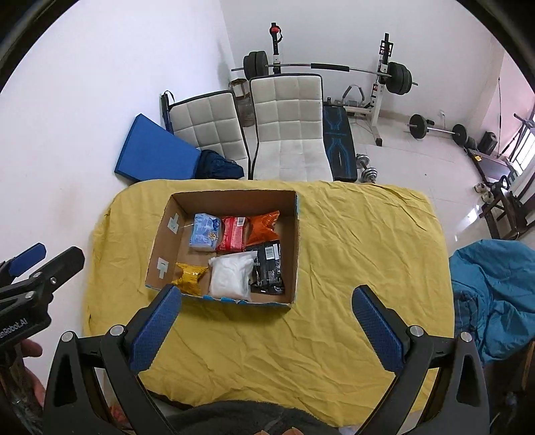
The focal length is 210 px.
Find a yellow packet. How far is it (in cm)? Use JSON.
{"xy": [188, 283], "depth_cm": 44.6}
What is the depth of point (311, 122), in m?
1.054
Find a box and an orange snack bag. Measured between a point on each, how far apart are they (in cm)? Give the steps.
Box: pixel (171, 248), depth ~ 51.4 cm
Orange snack bag: pixel (262, 225), depth ~ 48.1 cm
Difference across the image ~ 25.6 cm
Depth difference = 51.4 - 48.1 = 3.3 cm
Distance = sqrt(difference across the image**2 + depth difference**2) = sqrt(25.6**2 + 3.3**2) = 25.8 cm
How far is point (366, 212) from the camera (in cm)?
53.1
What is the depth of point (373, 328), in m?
0.080
